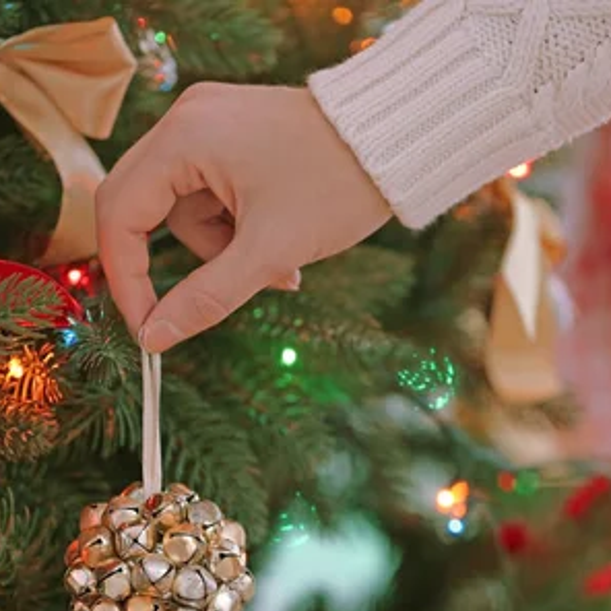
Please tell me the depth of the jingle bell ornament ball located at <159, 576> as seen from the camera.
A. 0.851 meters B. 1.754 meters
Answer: A
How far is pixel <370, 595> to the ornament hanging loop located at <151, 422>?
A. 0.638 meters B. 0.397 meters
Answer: B
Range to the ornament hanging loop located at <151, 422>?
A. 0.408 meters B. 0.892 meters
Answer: B
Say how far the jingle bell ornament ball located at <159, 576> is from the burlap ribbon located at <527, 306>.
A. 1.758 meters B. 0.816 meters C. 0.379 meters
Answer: C
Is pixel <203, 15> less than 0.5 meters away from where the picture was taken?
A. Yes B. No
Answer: B
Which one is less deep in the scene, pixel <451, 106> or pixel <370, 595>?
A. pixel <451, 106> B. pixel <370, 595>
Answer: A
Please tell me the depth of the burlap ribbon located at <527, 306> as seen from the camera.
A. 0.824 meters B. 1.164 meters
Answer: B
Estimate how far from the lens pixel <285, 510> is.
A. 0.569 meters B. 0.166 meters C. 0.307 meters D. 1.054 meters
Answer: D
